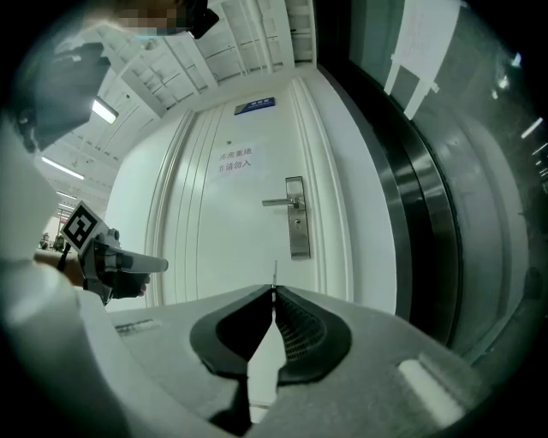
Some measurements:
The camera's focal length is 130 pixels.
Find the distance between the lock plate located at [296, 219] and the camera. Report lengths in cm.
48 cm from the camera.
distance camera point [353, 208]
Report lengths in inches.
I'd say 17 in.
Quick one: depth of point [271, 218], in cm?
Around 52 cm.
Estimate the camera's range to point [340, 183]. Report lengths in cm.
Looks like 44 cm.
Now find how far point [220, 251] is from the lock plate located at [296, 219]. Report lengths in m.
0.35 m or so.
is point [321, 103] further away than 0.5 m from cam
yes
